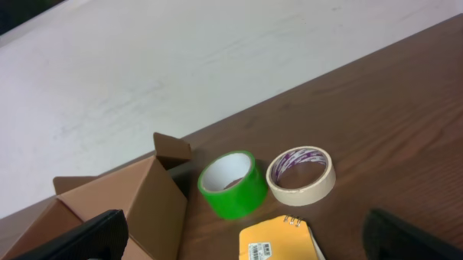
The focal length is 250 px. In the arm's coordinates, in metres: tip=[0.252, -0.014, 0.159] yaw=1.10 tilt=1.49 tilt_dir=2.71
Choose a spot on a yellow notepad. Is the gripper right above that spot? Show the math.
Yellow notepad: pixel (279, 251)
Where the gripper would land: below the image
Gap right in the image ≈ -0.030 m
Gap up in the image ≈ 0.096 m
Image right, in the arm's axes = (cos(yaw), sin(yaw)) = (cos(1.10), sin(1.10)) = (0.454, 0.891)
Image up, in the arm's axes = (-sin(yaw), cos(yaw)) = (-0.891, 0.454)
Move = gap right × image right + gap up × image up = -0.030 × (0.454, 0.891) + 0.096 × (-0.891, 0.454) = (-0.099, 0.017) m
New position = tip + move = (0.252, -0.014) + (-0.099, 0.017) = (0.153, 0.003) m
Length of the move = √((-0.099)² + 0.017²) = 0.100 m
Lined up (within 0.02 m)? 0.100 ≥ 0.02, so no
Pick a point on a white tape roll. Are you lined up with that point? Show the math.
White tape roll: pixel (303, 196)
Where the gripper would land: below the image
Gap right in the image ≈ 0.009 m
Gap up in the image ≈ 0.162 m
Image right, in the arm's axes = (cos(yaw), sin(yaw)) = (cos(1.10), sin(1.10)) = (0.454, 0.891)
Image up, in the arm's axes = (-sin(yaw), cos(yaw)) = (-0.891, 0.454)
Move = gap right × image right + gap up × image up = 0.009 × (0.454, 0.891) + 0.162 × (-0.891, 0.454) = (-0.140, 0.082) m
New position = tip + move = (0.252, -0.014) + (-0.140, 0.082) = (0.112, 0.068) m
Length of the move = √((-0.140)² + 0.082²) = 0.162 m
Lined up (within 0.02 m)? 0.162 ≥ 0.02, so no
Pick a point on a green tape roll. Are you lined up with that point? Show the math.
Green tape roll: pixel (235, 201)
Where the gripper would land: below the image
Gap right in the image ≈ -0.075 m
Gap up in the image ≈ 0.172 m
Image right, in the arm's axes = (cos(yaw), sin(yaw)) = (cos(1.10), sin(1.10)) = (0.454, 0.891)
Image up, in the arm's axes = (-sin(yaw), cos(yaw)) = (-0.891, 0.454)
Move = gap right × image right + gap up × image up = -0.075 × (0.454, 0.891) + 0.172 × (-0.891, 0.454) = (-0.187, 0.011) m
New position = tip + move = (0.252, -0.014) + (-0.187, 0.011) = (0.065, -0.003) m
Length of the move = √((-0.187)² + 0.011²) = 0.187 m
Lined up (within 0.02 m)? 0.187 ≥ 0.02, so no
